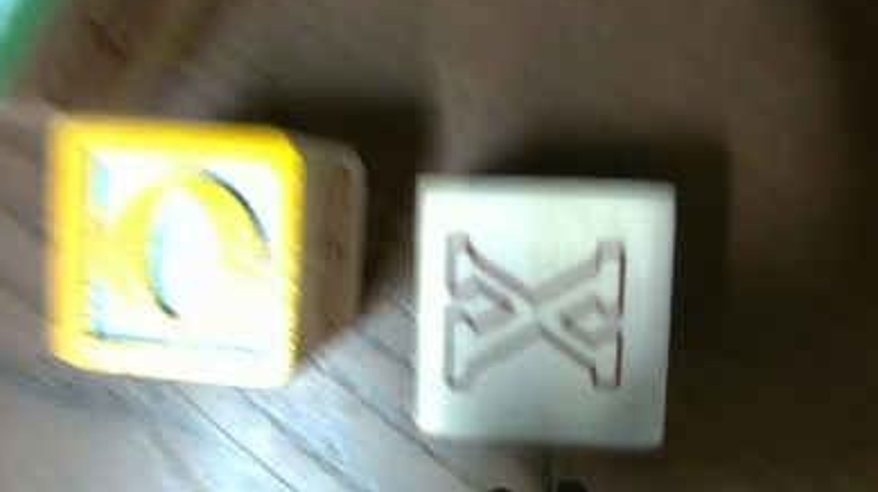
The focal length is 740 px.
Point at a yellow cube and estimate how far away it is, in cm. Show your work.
Position in the image: (204, 211)
Edges: (52, 244), (359, 262)
Apparent span = √((359 - 52)² + (262 - 244)²) = 308 px
Physical span ≈ 3.8 cm
Distance = focal length · physical span / apparent span = 740 · 3.8 / 308 = 9.1 cm
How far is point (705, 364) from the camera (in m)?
0.11
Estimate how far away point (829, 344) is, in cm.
11.3
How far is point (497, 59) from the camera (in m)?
0.11
